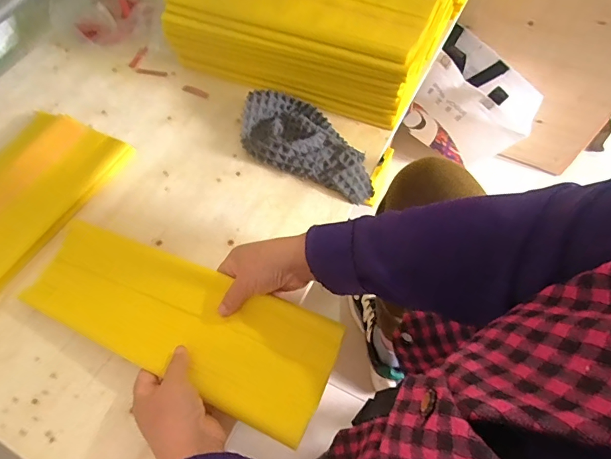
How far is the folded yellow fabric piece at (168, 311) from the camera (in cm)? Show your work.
Opposite edges: (61, 250), (324, 392)
Actual span ≈ 32.3 cm
Span in the image = sqrt((324 - 61)^2 + (392 - 250)^2) = 299 px
Focal length ≈ 410 px
Depth = focal length * actual span / span in the image = 410 * 32.3 / 299 = 44.3 cm
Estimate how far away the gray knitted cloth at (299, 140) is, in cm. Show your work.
Opposite edges: (242, 121), (371, 180)
Actual span ≈ 19.8 cm
Span in the image = sqrt((371 - 242)^2 + (180 - 121)^2) = 142 px
Depth = focal length * actual span / span in the image = 410 * 19.8 / 142 = 57.2 cm
